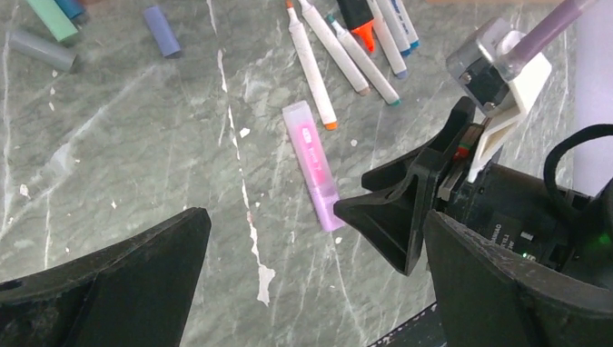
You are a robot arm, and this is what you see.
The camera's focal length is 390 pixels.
Out of the point at (454,298) and the point at (221,236), the one further from the camera is the point at (221,236).
In the real scene, the point at (496,238) and the point at (492,262) are separated by 5.9 inches, point to point.
The point at (496,238) sits 8.7 inches from the camera.
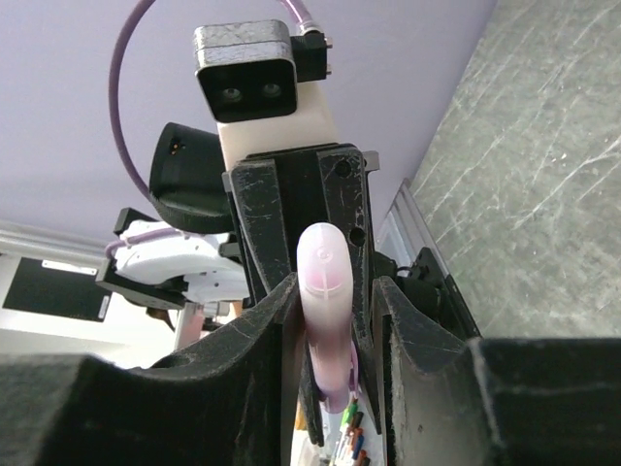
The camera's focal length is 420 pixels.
Out of the point at (615,321) and the point at (110,51), the one further from the camera is the point at (110,51).
In the real scene, the point at (134,111) and the point at (150,33) are separated by 4.9 inches, point to point.
The point at (523,259) sits 16.8 inches from the camera.
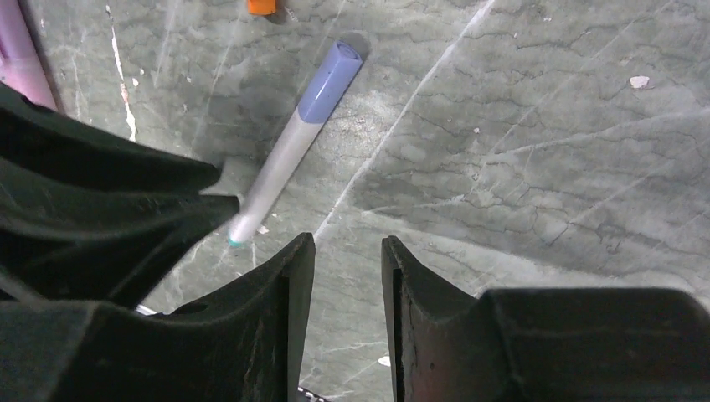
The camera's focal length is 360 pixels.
Out of the point at (98,97) and the point at (491,37), the one further from the camera is the point at (98,97).
In the real scene, the point at (500,383) and the point at (57,263) are separated by 5.0 inches, point to point.
The point at (57,263) sits 4.2 inches from the camera.
